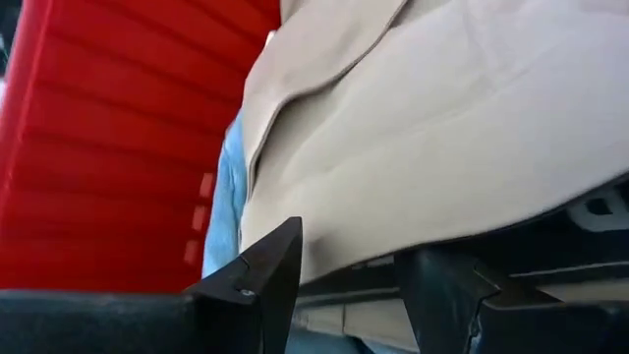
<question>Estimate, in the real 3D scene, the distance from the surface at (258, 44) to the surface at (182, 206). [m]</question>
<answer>0.162</answer>
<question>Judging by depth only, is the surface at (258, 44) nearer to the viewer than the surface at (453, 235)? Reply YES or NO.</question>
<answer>NO</answer>
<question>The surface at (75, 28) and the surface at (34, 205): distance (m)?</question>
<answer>0.114</answer>
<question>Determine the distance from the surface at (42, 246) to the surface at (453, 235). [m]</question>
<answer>0.246</answer>
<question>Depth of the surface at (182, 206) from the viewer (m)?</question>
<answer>0.268</answer>
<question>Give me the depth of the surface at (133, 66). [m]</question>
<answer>0.223</answer>
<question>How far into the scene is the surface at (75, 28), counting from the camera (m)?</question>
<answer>0.197</answer>
